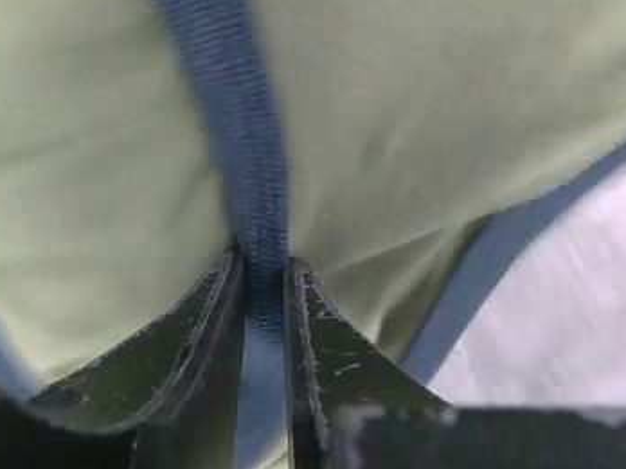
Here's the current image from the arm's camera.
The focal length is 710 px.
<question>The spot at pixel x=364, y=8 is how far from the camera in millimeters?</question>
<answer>127</answer>
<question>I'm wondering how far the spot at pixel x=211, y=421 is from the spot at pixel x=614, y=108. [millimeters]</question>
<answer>100</answer>
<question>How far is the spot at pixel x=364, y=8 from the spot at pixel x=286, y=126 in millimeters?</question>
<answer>27</answer>
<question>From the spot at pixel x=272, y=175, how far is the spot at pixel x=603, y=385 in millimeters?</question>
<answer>114</answer>
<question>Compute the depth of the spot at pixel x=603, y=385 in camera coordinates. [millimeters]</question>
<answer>194</answer>
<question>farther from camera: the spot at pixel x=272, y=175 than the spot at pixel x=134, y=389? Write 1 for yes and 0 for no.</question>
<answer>1</answer>
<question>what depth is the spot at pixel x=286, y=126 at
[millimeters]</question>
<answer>137</answer>
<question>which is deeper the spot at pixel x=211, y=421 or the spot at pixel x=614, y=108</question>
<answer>spot at pixel x=614, y=108</answer>
